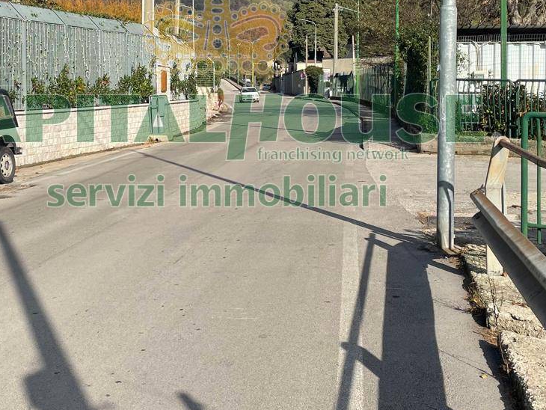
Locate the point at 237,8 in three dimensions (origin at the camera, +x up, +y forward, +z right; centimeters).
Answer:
(1422, 5991, -256)

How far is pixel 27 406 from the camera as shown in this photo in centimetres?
474

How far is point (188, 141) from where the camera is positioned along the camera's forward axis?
1136 inches

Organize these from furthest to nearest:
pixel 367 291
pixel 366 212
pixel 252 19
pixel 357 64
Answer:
pixel 357 64 > pixel 252 19 > pixel 366 212 > pixel 367 291

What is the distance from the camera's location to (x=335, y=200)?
13.4 m

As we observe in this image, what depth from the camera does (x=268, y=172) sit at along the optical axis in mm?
17681

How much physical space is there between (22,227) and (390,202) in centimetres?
577

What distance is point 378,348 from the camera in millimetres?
5999

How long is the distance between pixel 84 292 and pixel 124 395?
249 cm

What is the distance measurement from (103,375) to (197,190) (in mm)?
9364

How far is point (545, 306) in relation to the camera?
4.21 metres

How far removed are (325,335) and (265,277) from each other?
6.07 feet

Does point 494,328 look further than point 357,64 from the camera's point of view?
No

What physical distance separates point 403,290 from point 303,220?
12.5 feet

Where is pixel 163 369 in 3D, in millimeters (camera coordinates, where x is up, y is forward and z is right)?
(-1028, 5402, -695)

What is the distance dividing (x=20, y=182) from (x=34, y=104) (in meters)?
4.96

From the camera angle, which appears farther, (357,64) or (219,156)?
(357,64)

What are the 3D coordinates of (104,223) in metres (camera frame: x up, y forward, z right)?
(-0.24, 11.07, -2.23)

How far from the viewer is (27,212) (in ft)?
39.6

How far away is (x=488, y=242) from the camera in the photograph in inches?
258

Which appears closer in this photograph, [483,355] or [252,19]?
[483,355]

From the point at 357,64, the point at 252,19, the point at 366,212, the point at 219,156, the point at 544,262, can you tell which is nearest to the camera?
the point at 544,262

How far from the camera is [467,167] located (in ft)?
62.5
